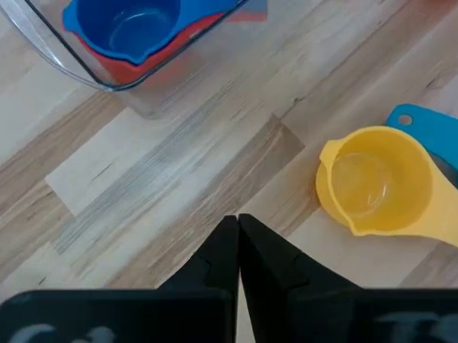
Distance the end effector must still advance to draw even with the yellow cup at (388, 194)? 0.135 m
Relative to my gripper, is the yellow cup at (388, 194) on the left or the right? right
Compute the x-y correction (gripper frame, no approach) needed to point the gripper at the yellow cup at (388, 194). 0.138 m to the right, 0.046 m down
